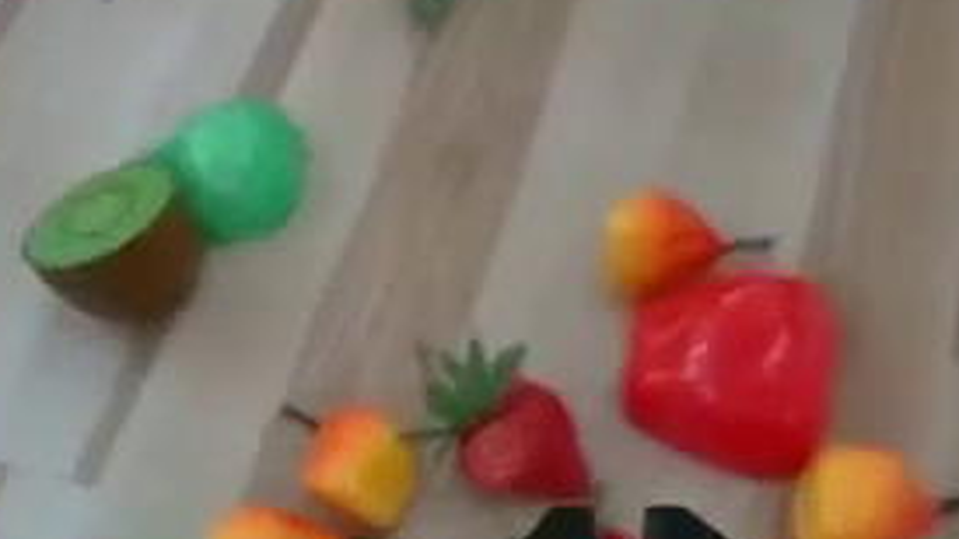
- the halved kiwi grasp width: 1.9 in
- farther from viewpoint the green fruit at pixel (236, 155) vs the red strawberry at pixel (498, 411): The green fruit
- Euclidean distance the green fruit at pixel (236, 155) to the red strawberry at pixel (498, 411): 4.9 in
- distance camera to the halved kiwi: 12.4 in
